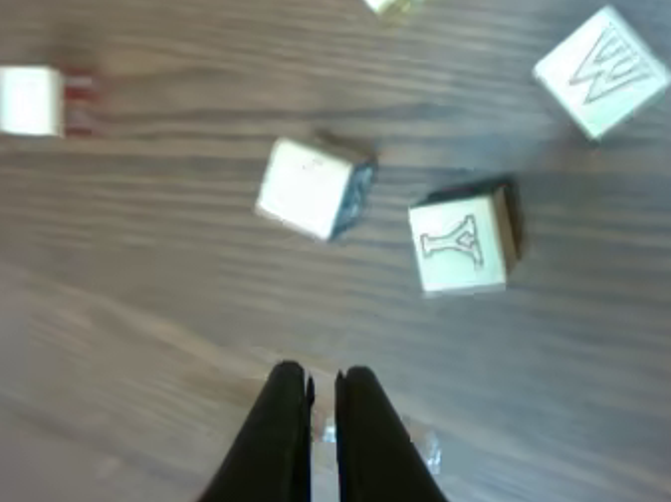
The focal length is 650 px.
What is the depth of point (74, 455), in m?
0.33
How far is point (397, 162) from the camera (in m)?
0.26
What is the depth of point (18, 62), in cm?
32.0
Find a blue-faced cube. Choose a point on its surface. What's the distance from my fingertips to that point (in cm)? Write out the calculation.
Where the fingertips would meet: pixel (339, 398), depth: about 9.5 cm
Blue-faced cube: pixel (317, 180), depth: about 23.4 cm
Ahead = object depth - fingertip depth = 23.4 - 9.5 = 13.9 cm
Right of the fingertips: about -0.8 cm
Down from the fingertips: about -2.8 cm
Total distance = sqrt(ahead^2 + right^2 + down^2) = sqrt(13.9^2 + (-0.8)^2 + (-2.8)^2) = 14.2 cm
